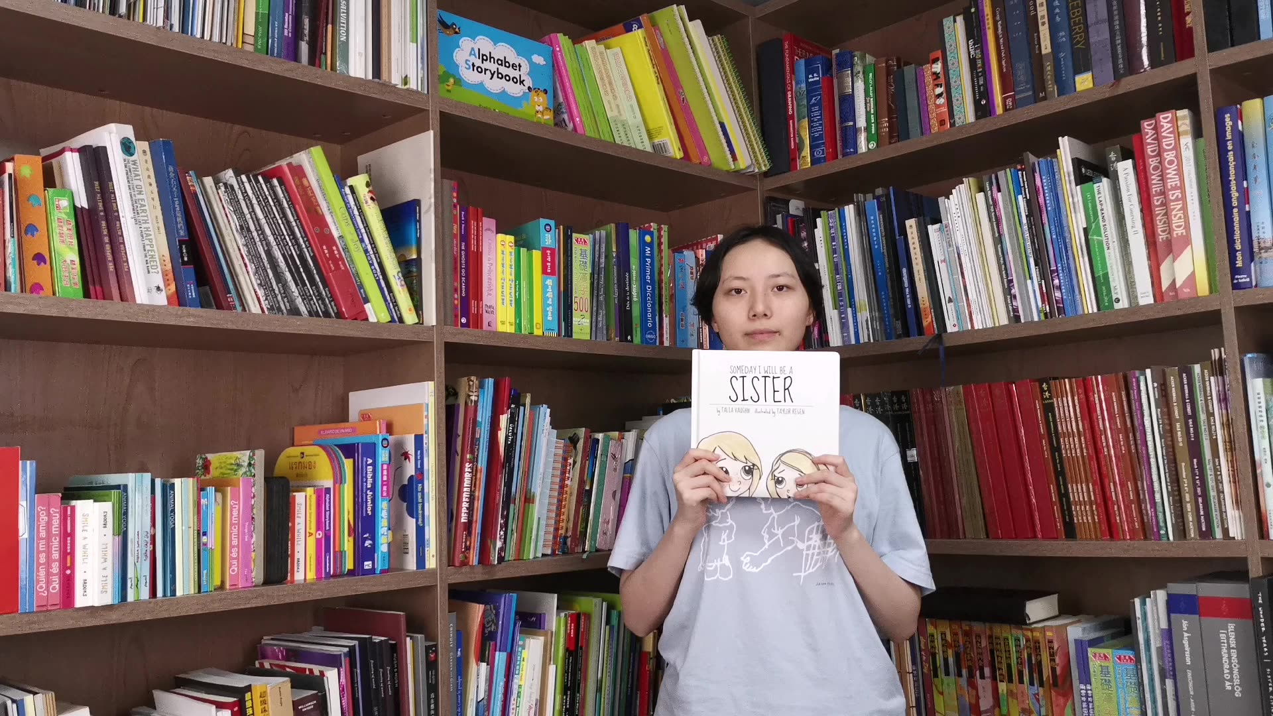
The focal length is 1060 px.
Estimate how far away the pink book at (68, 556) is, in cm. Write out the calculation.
Opposite edges: (67, 504), (67, 609)
Physical size ≈ 14.6 cm
Size in the image = 609 − 504 = 105 px
Depth = focal length × physical size / size in the image = 1060 × 14.6 / 105 = 147.4 cm
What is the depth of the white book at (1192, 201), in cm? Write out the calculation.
Opposite edges: (1183, 109), (1204, 295)
Physical size ≈ 32.5 cm
Size in the image = √((1204 − 1183)² + (295 − 109)²) = 187 px
Depth = focal length × physical size / size in the image = 1060 × 32.5 / 187 = 184.2 cm
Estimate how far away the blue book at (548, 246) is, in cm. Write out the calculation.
Opposite edges: (523, 224), (559, 333)
Physical size ≈ 23.5 cm
Size in the image = √((559 − 523)² + (333 − 224)²) = 115 px
Depth = focal length × physical size / size in the image = 1060 × 23.5 / 115 = 216.6 cm
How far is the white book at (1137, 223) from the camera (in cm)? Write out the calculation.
Opposite edges: (1124, 160), (1146, 304)
Physical size ≈ 26.2 cm
Size in the image = √((1146 − 1124)² + (304 − 160)²) = 146 px
Depth = focal length × physical size / size in the image = 1060 × 26.2 / 146 = 190.2 cm
